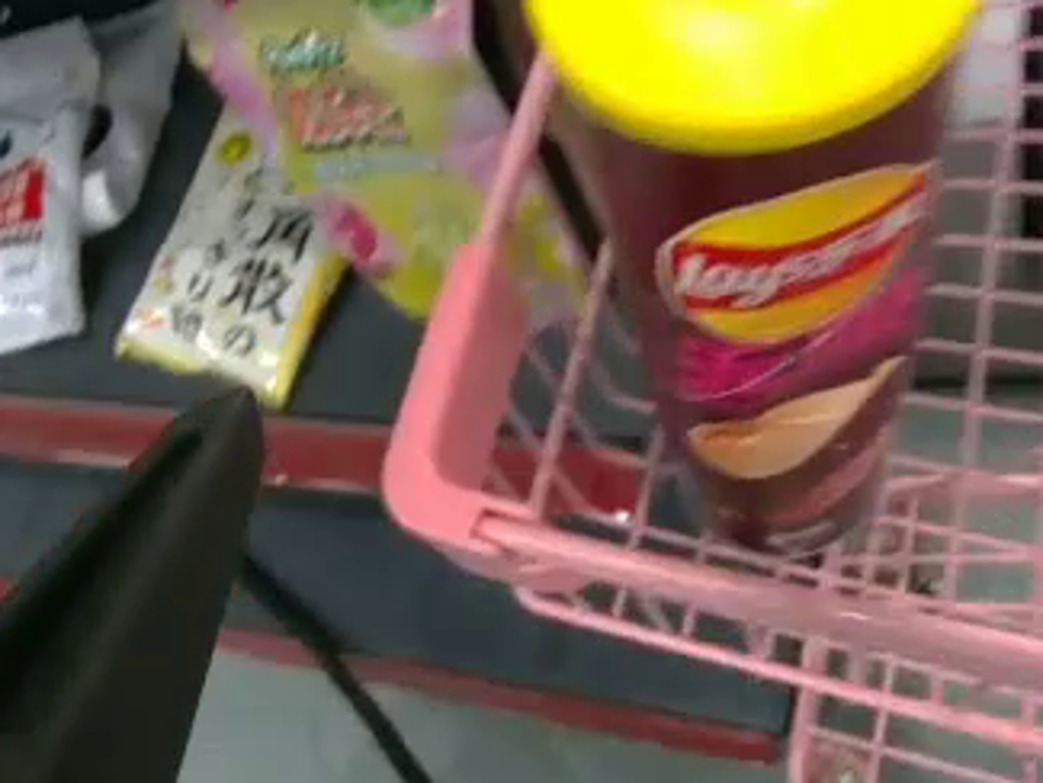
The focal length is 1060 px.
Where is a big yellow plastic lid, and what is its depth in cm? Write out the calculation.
Location: (752, 11)
Edge pixels: (531, 19), (967, 19)
Span in the image = 967 - 531 = 436 px
Real span ≈ 6.4 cm
Distance from the camera = focal length · real span / span in the image = 1060 · 6.4 / 436 = 15.6 cm
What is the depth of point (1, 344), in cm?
65.0
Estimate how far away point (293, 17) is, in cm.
41.9
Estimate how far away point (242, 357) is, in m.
0.565
